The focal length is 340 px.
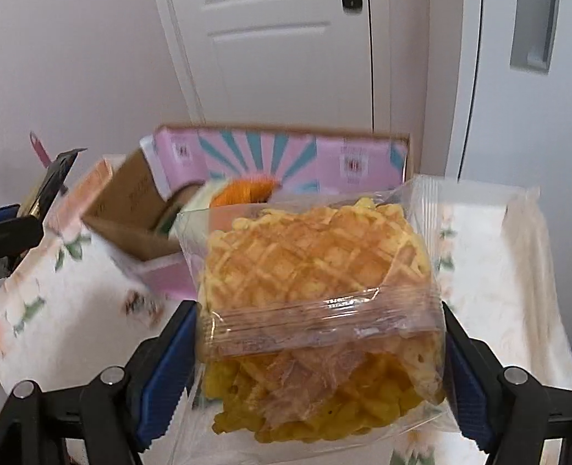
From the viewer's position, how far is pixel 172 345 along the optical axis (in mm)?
86

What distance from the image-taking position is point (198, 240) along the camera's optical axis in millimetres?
119

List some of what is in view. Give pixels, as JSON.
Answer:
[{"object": "clear-wrapped waffle pack", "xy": [317, 311]}]

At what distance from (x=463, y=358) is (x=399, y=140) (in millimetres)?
266

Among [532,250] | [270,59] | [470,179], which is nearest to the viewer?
[532,250]

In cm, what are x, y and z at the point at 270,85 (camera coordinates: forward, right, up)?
(120.5, -6.4, 56.1)

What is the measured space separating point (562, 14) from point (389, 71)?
899 millimetres

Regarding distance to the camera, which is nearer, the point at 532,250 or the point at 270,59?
the point at 532,250

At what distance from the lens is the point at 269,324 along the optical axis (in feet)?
0.306

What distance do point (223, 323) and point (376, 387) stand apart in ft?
0.157

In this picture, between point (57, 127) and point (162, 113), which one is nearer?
point (57, 127)

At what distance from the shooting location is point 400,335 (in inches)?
3.31

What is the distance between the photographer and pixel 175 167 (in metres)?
0.432

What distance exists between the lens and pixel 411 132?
116.8cm

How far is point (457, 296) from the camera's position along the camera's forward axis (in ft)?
0.951

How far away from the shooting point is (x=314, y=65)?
1.089m

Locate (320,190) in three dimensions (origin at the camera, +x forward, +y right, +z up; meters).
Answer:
(0.380, 0.039, 0.047)

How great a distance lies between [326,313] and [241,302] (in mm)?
26
